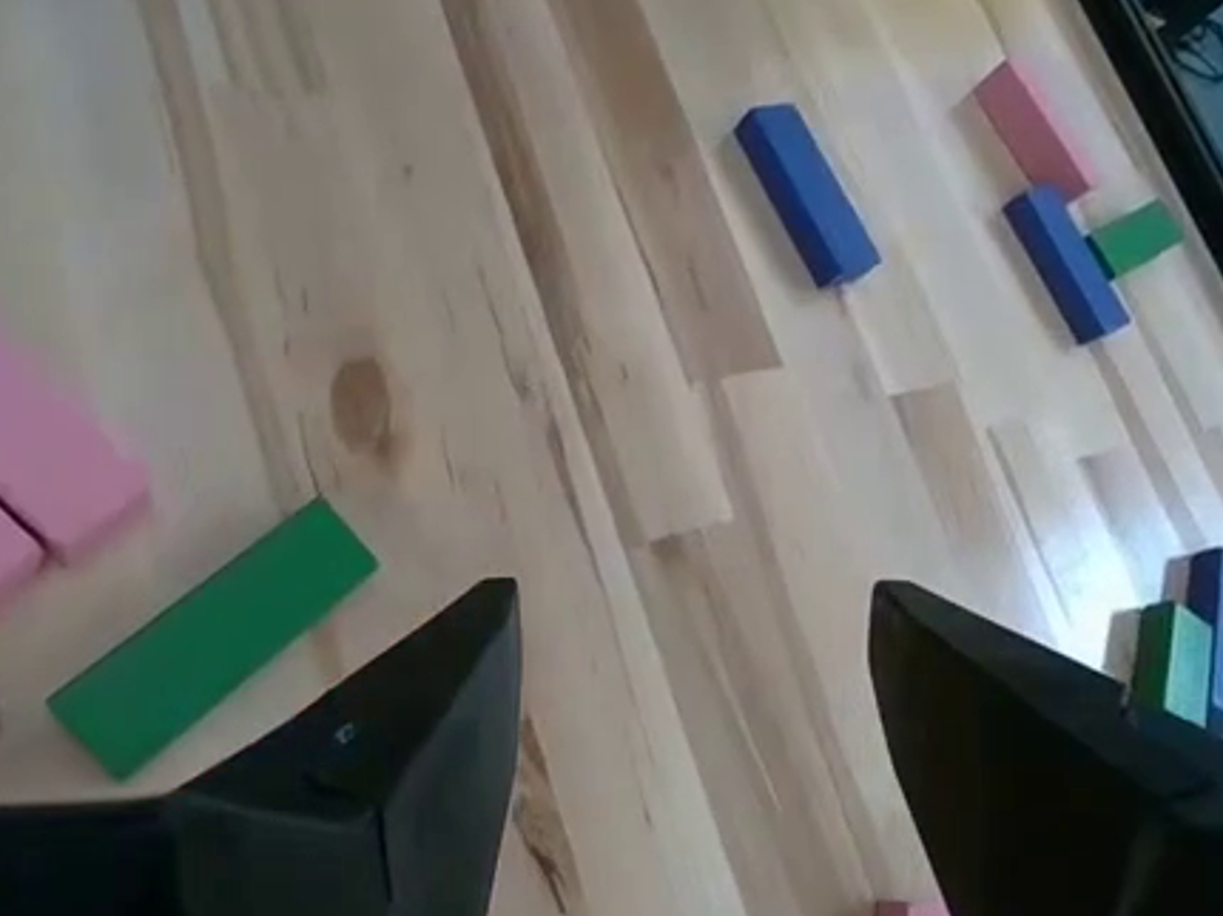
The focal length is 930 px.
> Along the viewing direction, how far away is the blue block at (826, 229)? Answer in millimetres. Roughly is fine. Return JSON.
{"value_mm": 352}
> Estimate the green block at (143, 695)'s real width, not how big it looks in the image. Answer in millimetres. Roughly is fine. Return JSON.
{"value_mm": 23}
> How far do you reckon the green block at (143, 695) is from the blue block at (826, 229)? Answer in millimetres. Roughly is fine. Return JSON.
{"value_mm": 273}
